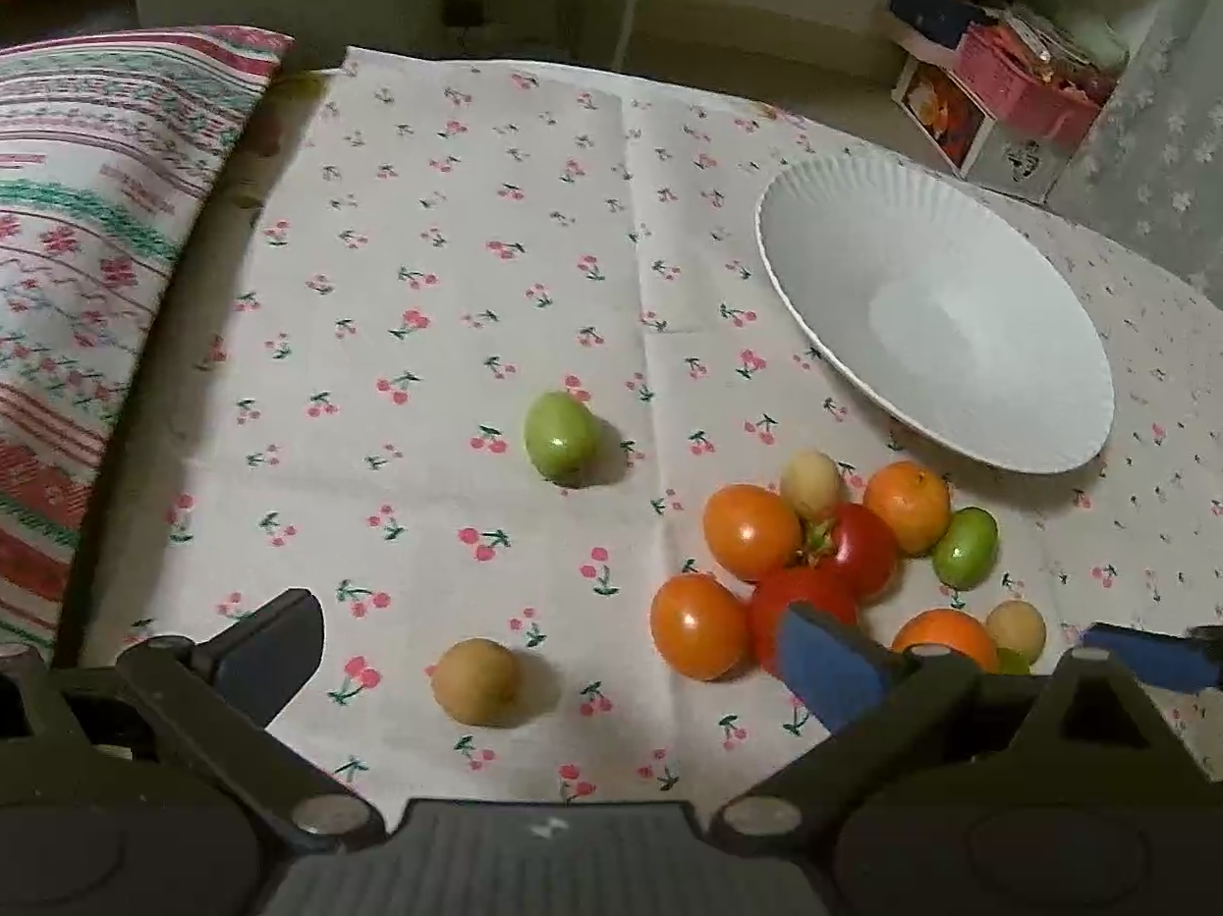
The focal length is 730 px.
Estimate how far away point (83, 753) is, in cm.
6.1
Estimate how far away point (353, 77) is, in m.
0.40
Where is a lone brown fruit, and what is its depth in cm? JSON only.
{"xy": [475, 681], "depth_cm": 20.5}
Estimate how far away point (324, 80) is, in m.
0.40
